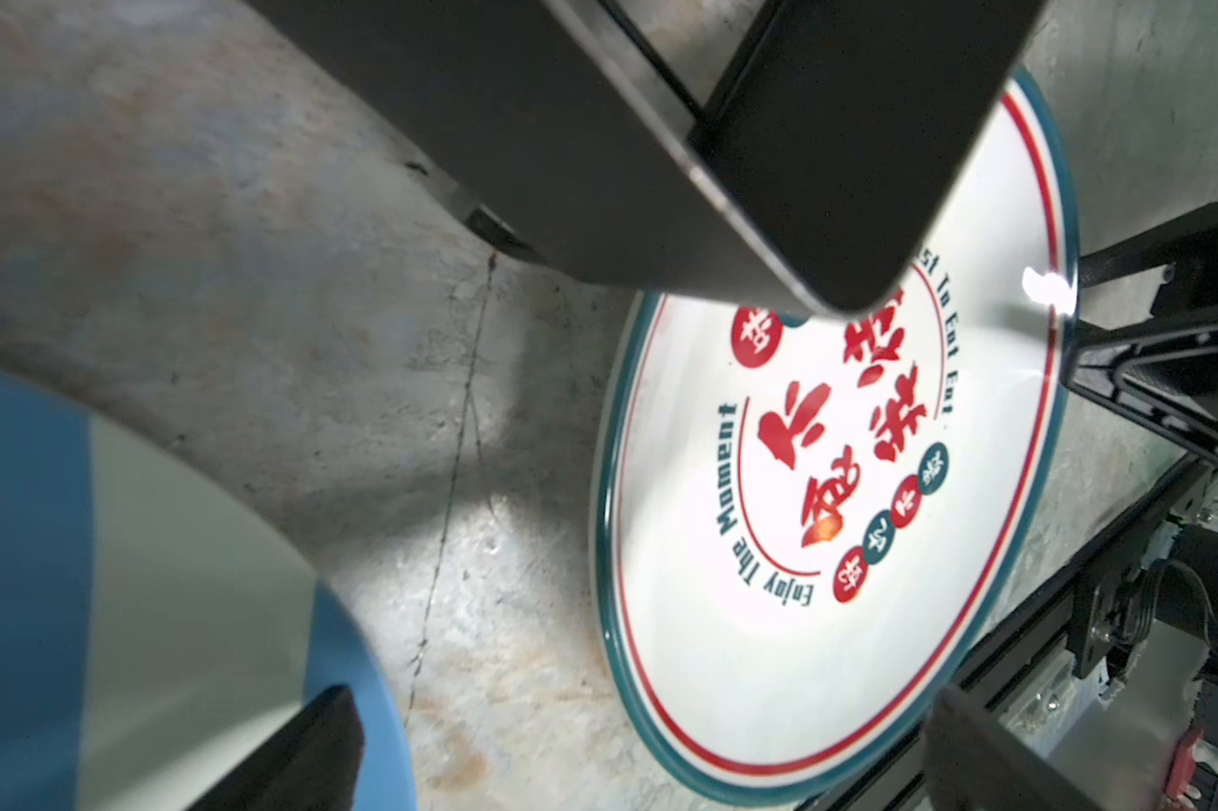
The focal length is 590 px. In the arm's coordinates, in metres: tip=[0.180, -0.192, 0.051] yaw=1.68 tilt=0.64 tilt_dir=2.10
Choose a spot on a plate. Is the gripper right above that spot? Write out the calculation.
Plate: pixel (824, 462)
Going straight down, the gripper lands at: (531, 574)
Gap right in the picture ≈ 0.087 m
Gap up in the picture ≈ 0.008 m
Picture right, in the arm's axes = (cos(yaw), sin(yaw)) = (cos(1.68), sin(1.68)) = (-0.109, 0.994)
Picture up, in the arm's axes = (-sin(yaw), cos(yaw)) = (-0.994, -0.109)
Move = gap right × picture right + gap up × picture up = 0.087 × (-0.109, 0.994) + 0.008 × (-0.994, -0.109) = (-0.017, 0.086) m
Target = tip + move = (0.180, -0.192) + (-0.017, 0.086) = (0.163, -0.106) m
Length of the move = √((-0.017)² + 0.086²) = 0.088 m
Lined up (within 0.02 m)? 0.088 ≥ 0.02, so no
